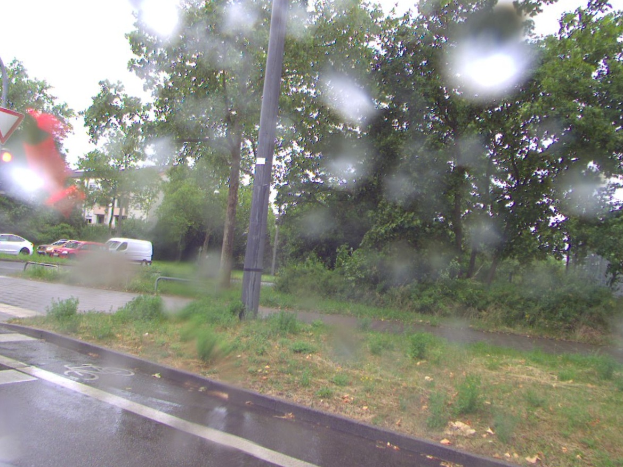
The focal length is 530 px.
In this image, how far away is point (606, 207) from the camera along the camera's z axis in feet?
48.6

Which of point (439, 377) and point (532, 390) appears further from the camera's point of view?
point (439, 377)

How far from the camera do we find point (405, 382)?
22.2 feet

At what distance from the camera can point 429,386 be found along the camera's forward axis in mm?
6575

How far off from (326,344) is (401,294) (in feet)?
27.6

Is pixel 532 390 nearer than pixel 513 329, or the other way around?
pixel 532 390

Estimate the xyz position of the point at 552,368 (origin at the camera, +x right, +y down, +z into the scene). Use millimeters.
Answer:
(3564, 1939, 7956)

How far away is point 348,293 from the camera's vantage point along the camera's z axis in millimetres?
18102

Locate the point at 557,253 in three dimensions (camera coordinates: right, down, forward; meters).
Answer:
(6.95, 0.58, 15.46)

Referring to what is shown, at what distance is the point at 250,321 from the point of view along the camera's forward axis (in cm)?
966

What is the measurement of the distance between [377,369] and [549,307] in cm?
868

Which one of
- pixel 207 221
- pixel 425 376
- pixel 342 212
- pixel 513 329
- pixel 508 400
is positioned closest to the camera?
pixel 508 400

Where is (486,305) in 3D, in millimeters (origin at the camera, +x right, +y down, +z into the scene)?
(4805, 1948, 14832)

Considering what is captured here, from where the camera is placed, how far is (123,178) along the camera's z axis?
47.9 metres

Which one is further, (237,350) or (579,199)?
(579,199)

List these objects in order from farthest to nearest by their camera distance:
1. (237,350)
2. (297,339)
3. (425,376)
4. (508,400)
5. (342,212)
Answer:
(342,212) > (297,339) > (237,350) > (425,376) > (508,400)

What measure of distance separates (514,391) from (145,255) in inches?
1753

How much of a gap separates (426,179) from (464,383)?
36.6 ft

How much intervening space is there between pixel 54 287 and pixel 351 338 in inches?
411

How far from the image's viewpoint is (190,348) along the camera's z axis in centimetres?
763

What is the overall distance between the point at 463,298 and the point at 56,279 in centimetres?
1278

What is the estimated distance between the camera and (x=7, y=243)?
3170 centimetres

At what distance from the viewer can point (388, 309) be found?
1584 cm
